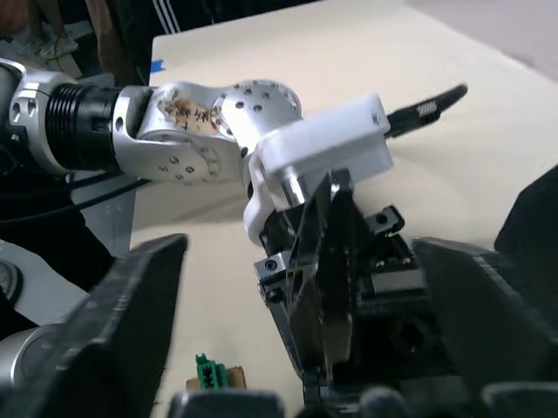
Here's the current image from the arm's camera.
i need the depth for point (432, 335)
10.6cm
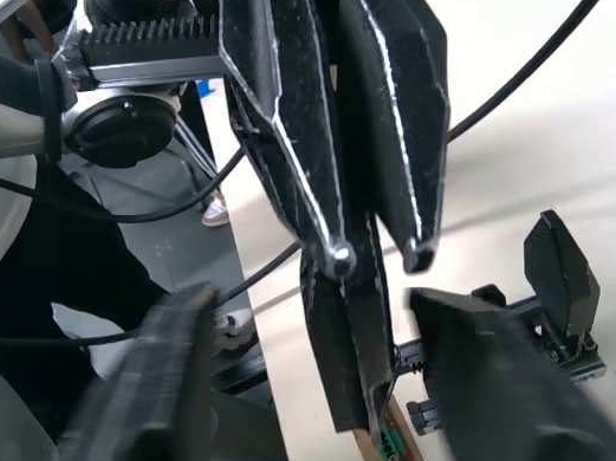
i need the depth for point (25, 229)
66.6cm
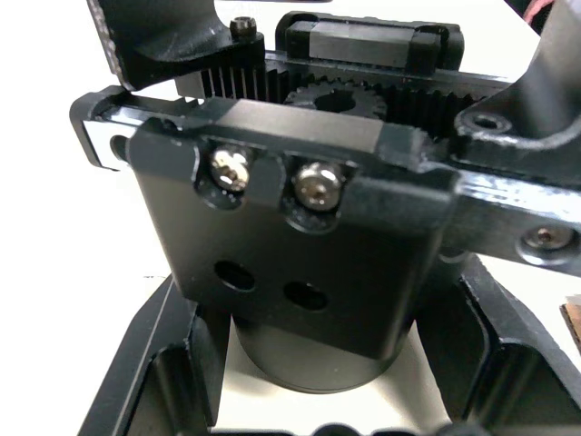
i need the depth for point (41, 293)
10.0cm
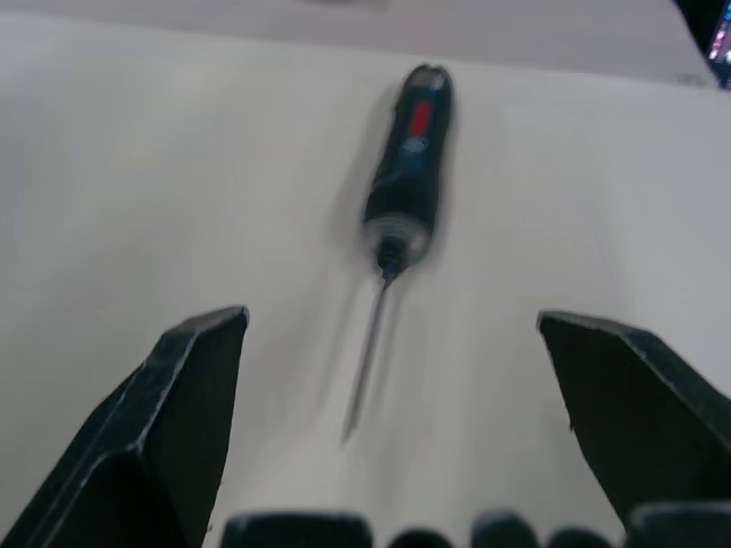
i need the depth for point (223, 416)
8.2cm
